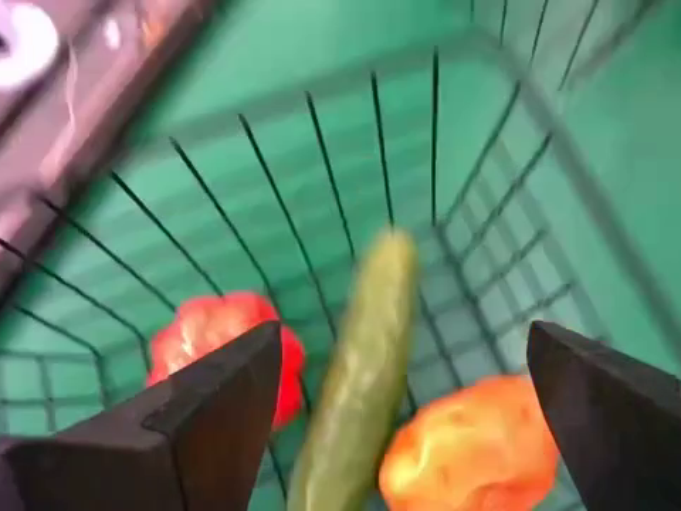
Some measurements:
Question: Which is further off, the orange fruit seen at x=467, y=447 or the green cucumber seen at x=365, y=354?
Answer: The green cucumber

Question: From where this photo was taken, how far away is the spot at pixel x=402, y=276? No need to be exact. Write numbers in words.
Answer: Twenty-four centimetres

Question: Need depth of the spot at pixel x=416, y=71 from the camera. No need to be exact. Write numbers in words.
Answer: Thirty-four centimetres

Question: For this image, determine the depth of the spot at pixel x=17, y=266. No need to be exact. Write numbers in words.
Answer: Thirty centimetres

Question: How far does the spot at pixel x=358, y=256 lie from the point of view of this shot? No need to be exact. Write numbers in words.
Answer: Twenty-nine centimetres

